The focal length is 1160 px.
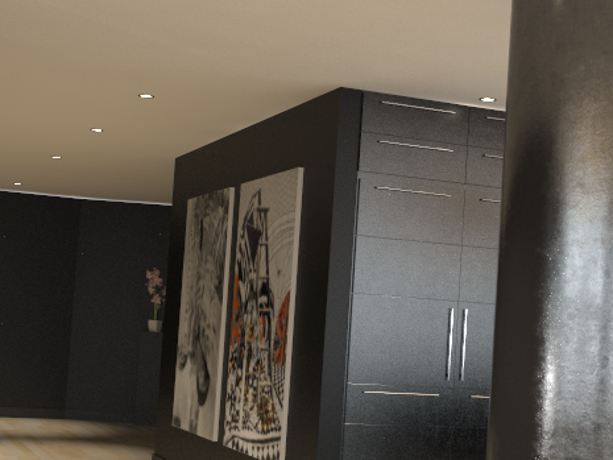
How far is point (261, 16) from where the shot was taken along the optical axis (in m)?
5.46

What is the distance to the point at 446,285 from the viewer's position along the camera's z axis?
7039 mm

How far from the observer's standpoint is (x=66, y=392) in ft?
47.0

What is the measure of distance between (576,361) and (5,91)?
493 cm

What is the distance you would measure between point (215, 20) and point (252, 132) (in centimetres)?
279

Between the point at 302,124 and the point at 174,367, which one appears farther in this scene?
the point at 174,367

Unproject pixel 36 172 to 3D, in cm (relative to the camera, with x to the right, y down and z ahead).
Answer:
(-279, -60, 1209)

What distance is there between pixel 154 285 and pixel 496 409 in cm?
1039

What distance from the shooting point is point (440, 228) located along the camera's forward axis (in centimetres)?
705

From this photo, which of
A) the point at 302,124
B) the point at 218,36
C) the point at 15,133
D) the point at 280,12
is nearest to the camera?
the point at 280,12

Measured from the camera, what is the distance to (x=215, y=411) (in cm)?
848

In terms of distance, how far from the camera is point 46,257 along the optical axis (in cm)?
1432

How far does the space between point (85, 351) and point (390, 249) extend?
27.0 feet

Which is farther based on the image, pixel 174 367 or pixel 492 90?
pixel 174 367

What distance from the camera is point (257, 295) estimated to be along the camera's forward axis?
308 inches

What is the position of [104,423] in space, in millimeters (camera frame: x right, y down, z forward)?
(-2436, 2343, 14012)

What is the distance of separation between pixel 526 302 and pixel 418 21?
1718mm

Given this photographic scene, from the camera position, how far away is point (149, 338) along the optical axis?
14.2 metres

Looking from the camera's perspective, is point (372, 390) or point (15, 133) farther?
point (15, 133)

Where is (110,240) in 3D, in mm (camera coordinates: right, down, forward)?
(-2441, 135, 14498)

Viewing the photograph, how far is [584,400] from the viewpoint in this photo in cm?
400

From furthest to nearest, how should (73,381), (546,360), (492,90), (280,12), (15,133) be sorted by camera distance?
(73,381) > (15,133) > (492,90) > (280,12) > (546,360)

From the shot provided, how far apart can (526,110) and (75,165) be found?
769 cm
